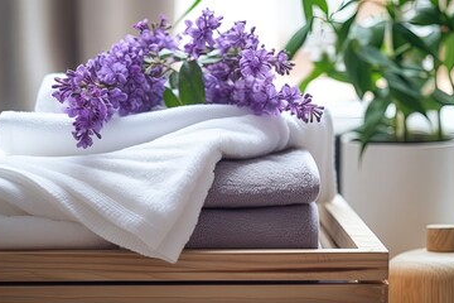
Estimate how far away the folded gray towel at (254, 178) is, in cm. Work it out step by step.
Opposite edges: (210, 188), (320, 181)
Actual span ≈ 11.0 cm
Span in pixels = √((320 − 210)² + (188 − 181)²) = 110 px
Focal length ≈ 1160 px
Distance from the camera = focal length × actual span ÷ span in pixels = 1160 × 11.0 ÷ 110 = 116.0 cm
